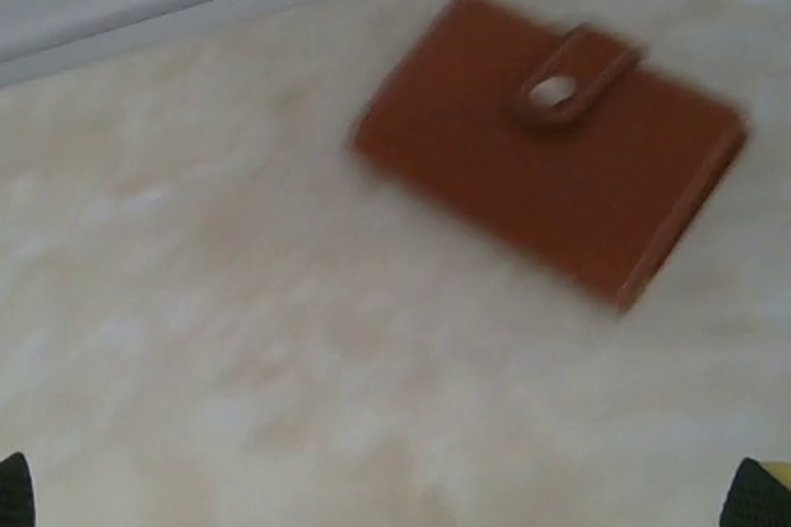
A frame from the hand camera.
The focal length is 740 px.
1. open gripper how much for the card holder? Tell me briefly.
About 4.2 inches across.
2. distance camera the card holder
Answer in a sentence.
It's about 9.1 inches away.
